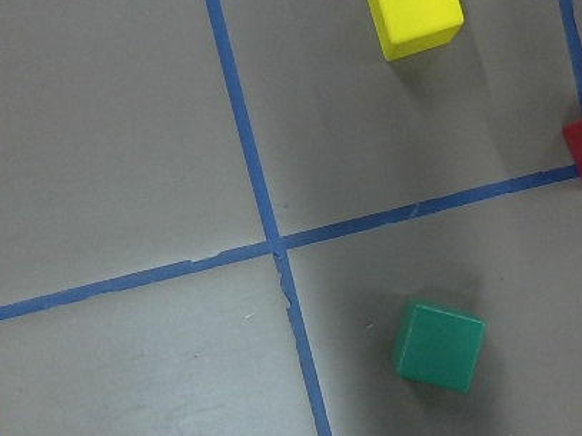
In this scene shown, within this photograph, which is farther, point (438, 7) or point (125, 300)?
point (125, 300)

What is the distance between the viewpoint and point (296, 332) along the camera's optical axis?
0.479 meters

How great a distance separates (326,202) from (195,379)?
161 millimetres

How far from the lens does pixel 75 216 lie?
48.7 cm

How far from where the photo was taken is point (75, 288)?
0.488m

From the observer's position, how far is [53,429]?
1.605 feet

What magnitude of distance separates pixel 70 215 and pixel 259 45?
0.595 feet

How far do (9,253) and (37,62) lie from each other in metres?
0.138

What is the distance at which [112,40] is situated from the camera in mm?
485

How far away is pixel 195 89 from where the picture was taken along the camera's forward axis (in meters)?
0.483

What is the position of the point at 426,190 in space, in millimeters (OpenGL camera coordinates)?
(98, 20, -474)

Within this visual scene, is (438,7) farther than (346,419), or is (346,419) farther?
(346,419)

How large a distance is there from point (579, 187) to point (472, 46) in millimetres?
128

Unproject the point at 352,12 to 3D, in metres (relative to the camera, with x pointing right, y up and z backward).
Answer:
(0.044, 0.145, -0.477)

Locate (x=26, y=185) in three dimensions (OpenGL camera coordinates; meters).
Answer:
(-0.188, 0.023, -0.489)

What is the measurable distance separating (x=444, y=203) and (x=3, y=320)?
32.9cm

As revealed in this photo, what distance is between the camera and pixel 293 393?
18.89 inches

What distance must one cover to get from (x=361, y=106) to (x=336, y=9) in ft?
0.229

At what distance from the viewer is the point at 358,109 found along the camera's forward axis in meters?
0.477

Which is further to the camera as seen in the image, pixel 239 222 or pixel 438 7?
pixel 239 222

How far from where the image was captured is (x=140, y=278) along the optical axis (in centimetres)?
48.5
